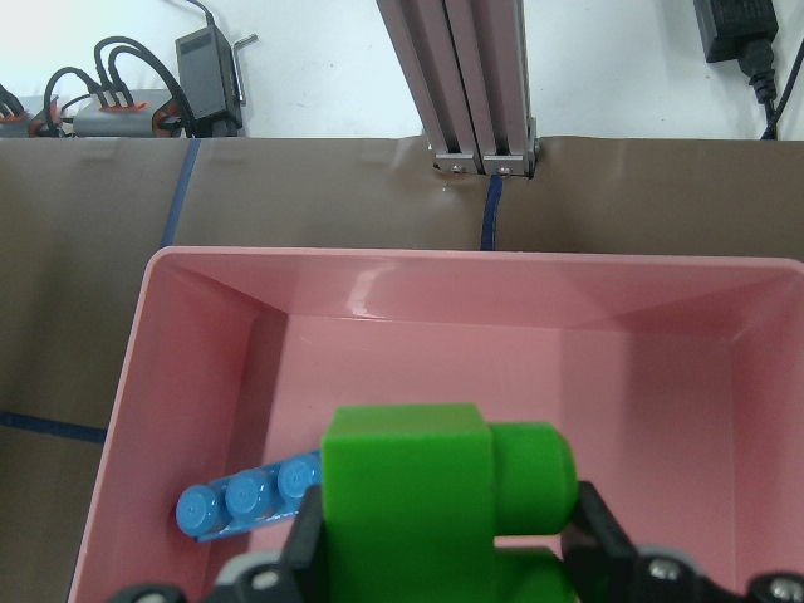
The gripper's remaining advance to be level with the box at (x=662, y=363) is 17.6 centimetres.
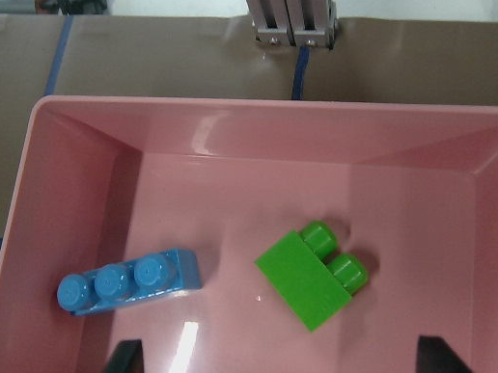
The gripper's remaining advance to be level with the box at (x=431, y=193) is 18.5 centimetres.
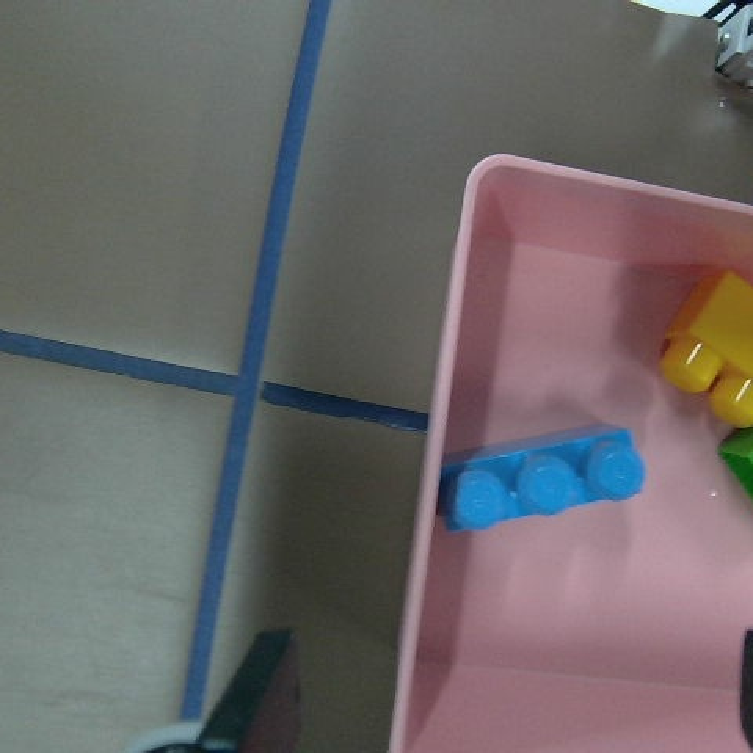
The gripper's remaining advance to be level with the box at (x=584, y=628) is 21.4 centimetres.
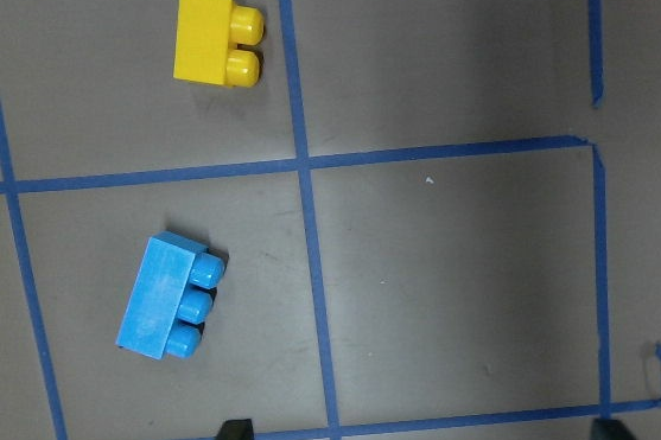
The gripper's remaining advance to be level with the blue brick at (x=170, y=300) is 26.9 centimetres.
